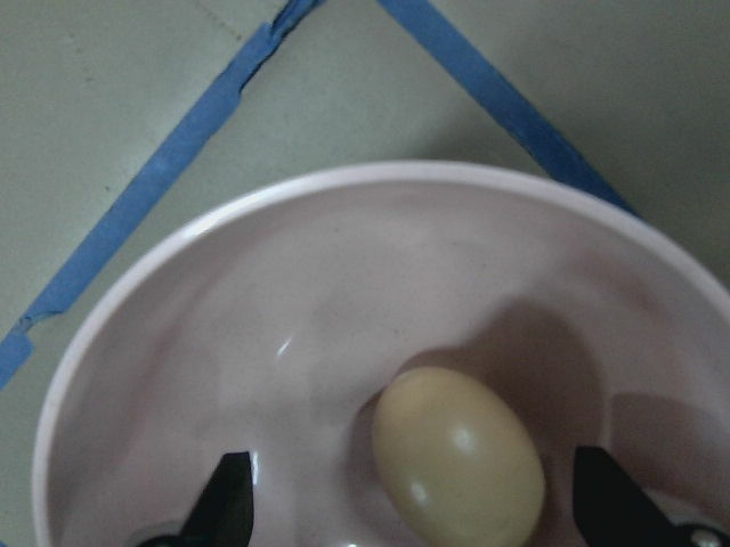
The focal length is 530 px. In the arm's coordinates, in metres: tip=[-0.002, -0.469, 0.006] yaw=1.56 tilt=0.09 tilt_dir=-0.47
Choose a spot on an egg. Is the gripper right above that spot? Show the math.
Egg: at (457, 460)
Going straight down, the gripper lands at: (409, 465)
Error right in the picture ~ 0.012 m
Error up in the picture ~ 0.013 m
Picture right, in the arm's axes = (cos(yaw), sin(yaw)) = (cos(1.56), sin(1.56)) = (0.011, 1.000)
Picture up, in the arm's axes = (-sin(yaw), cos(yaw)) = (-1.000, 0.011)
Move = error right * picture right + error up * picture up = 0.012 * (0.011, 1.000) + 0.013 * (-1.000, 0.011) = (-0.013, 0.012) m
New position = tip + move = (-0.002, -0.469) + (-0.013, 0.012) = (-0.015, -0.457) m
Length of the move = sqrt((-0.013)**2 + 0.012**2) = 0.018 m
Lined up (within 0.02 m)? 0.018 < 0.02, so yes
